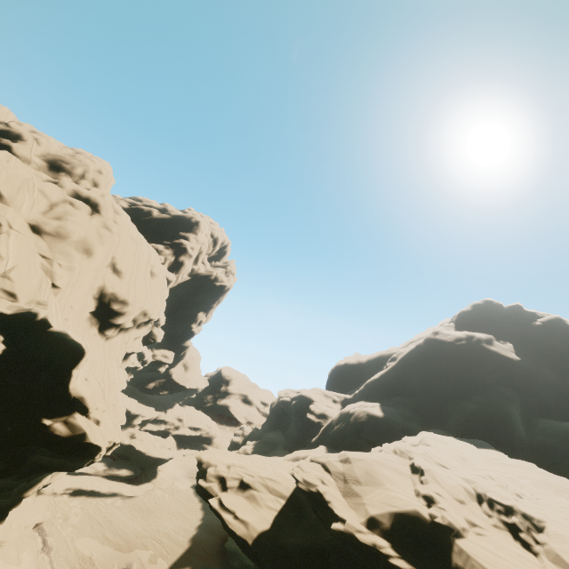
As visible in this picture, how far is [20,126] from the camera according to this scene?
32.3 metres

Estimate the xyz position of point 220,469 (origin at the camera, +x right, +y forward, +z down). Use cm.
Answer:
(-463, 2045, 1333)

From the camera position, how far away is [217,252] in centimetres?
6266

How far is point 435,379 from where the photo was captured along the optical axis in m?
46.9

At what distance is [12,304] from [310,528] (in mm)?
21099

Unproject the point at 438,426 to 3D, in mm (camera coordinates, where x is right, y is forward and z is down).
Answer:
(22026, 40625, 20249)

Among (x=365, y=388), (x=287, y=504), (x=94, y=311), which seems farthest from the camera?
(x=365, y=388)

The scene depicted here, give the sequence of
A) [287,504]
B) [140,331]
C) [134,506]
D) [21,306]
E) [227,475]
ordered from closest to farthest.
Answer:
[21,306], [287,504], [227,475], [140,331], [134,506]

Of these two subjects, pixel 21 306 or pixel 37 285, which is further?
pixel 37 285

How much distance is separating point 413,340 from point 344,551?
203ft

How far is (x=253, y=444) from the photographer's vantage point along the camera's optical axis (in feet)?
167

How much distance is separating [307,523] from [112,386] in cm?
1765

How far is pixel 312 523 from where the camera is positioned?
17.2 m

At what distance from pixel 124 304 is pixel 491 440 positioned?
46212 millimetres

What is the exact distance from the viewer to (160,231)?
47.3 metres

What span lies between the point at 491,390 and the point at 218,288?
1977 inches

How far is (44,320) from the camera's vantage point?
49.3ft

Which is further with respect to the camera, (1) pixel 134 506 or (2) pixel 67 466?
(1) pixel 134 506

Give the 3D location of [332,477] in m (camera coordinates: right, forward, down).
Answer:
(3.09, 18.16, 12.34)

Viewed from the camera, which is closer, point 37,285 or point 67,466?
point 67,466

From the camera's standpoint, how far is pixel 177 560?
3167 cm

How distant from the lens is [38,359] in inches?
548

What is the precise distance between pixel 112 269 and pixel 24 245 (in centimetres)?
685
